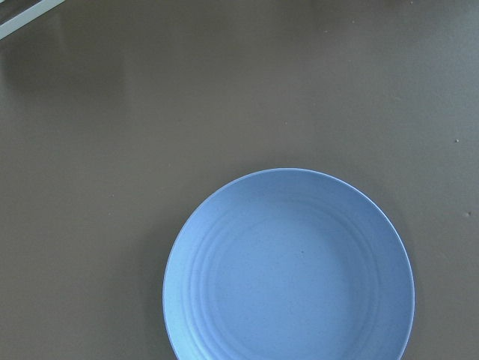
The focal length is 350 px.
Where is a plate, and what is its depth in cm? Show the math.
Location: (288, 266)
Opposite edges: (167, 264), (409, 264)
Apparent size = 409 − 167 = 242 px
Physical size ≈ 22.0 cm
Distance from the camera = focal length × physical size / apparent size = 350 × 22.0 / 242 = 31.8 cm
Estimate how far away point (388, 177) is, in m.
0.349
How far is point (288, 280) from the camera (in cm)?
33.3
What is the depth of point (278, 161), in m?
0.350
